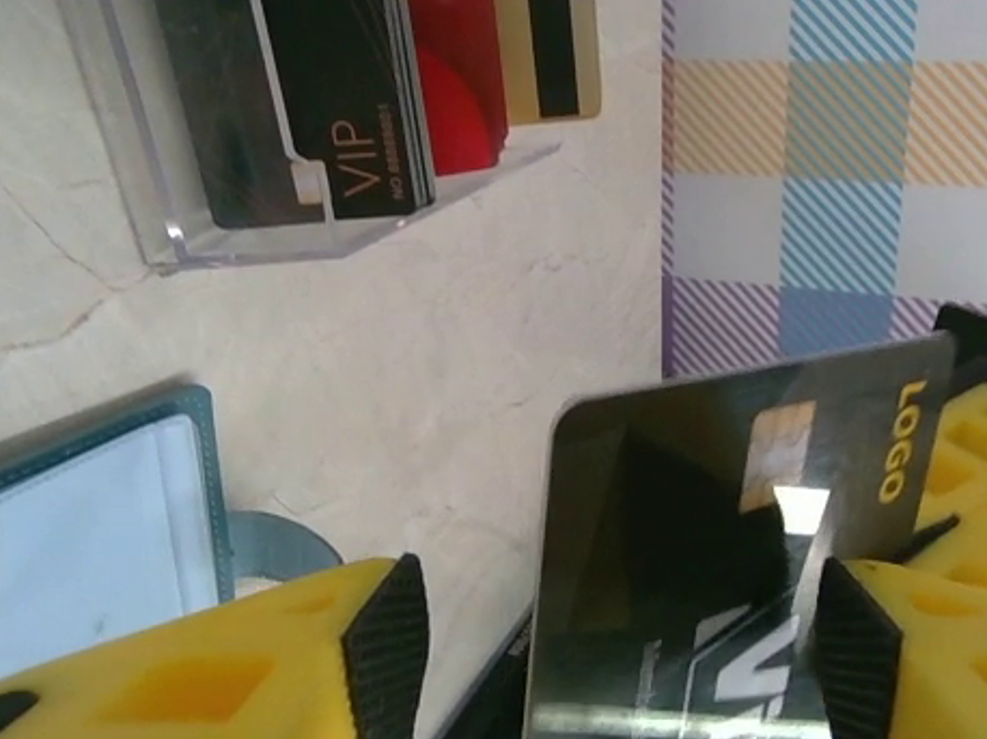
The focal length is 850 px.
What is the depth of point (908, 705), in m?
0.067
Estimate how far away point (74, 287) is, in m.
0.194
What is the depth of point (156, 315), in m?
0.216
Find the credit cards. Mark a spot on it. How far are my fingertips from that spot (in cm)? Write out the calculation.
Where the fingertips would meet: pixel (622, 602), depth: about 9.3 cm
Credit cards: pixel (348, 44), depth: about 20.1 cm
Ahead = object depth - fingertip depth = 20.1 - 9.3 = 10.8 cm
Right of the fingertips: about -6.4 cm
Down from the fingertips: about -9.2 cm
Straight-line distance = sqrt(ahead^2 + right^2 + down^2) = sqrt(10.8^2 + (-6.4)^2 + (-9.2)^2) = 15.6 cm
